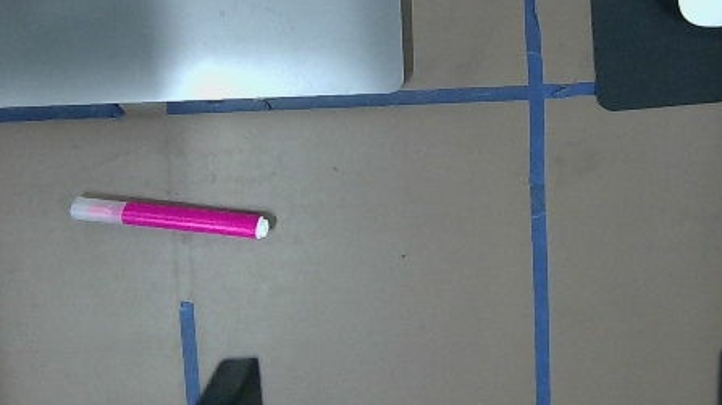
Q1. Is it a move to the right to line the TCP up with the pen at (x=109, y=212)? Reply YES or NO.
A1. NO.

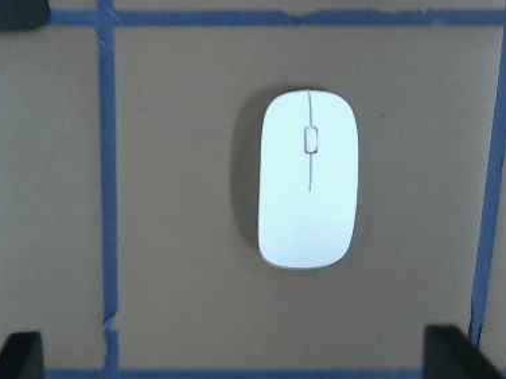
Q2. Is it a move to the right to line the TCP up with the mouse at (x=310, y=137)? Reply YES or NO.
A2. YES.

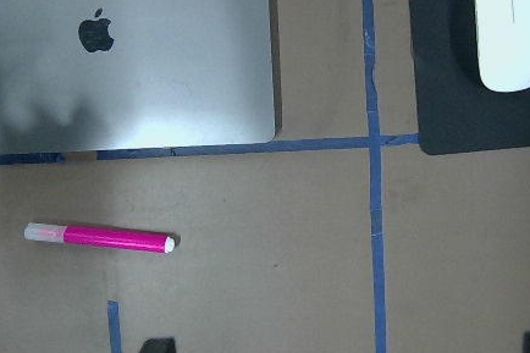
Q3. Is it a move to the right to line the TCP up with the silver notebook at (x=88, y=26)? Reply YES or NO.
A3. NO.

